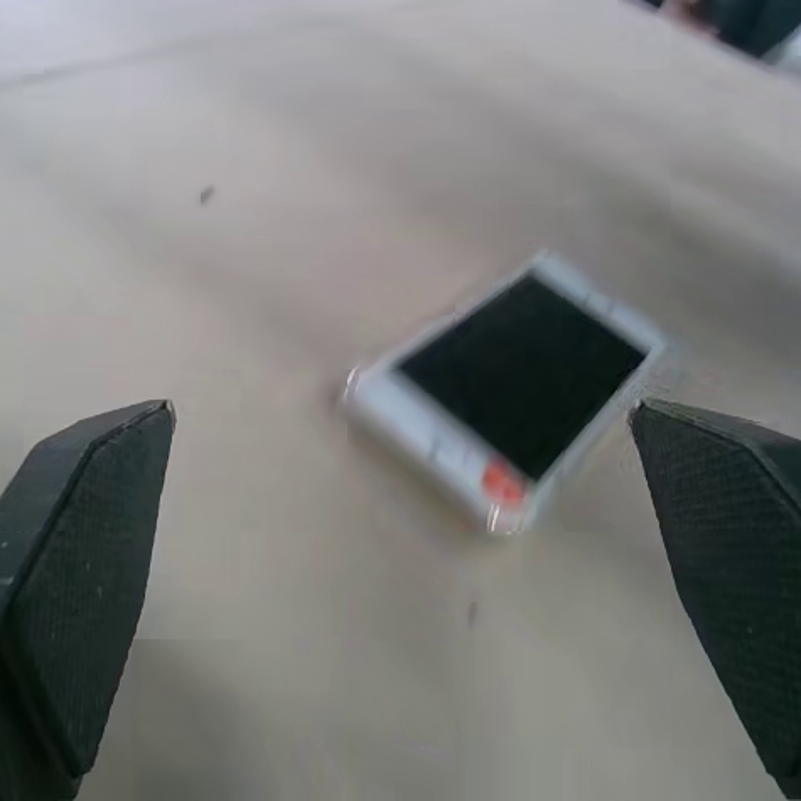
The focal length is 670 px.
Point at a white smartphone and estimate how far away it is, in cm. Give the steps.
Pixel: (499, 397)
Endpoints: (440, 319), (590, 444)
Span in the image = √((590 − 440)² + (444 − 319)²) = 195 px
Actual span ≈ 5.8 cm
Depth = focal length × actual span / span in the image = 670 × 5.8 / 195 = 19.9 cm
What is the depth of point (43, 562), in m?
0.06
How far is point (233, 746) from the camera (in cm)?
10.2
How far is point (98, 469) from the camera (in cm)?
7.3
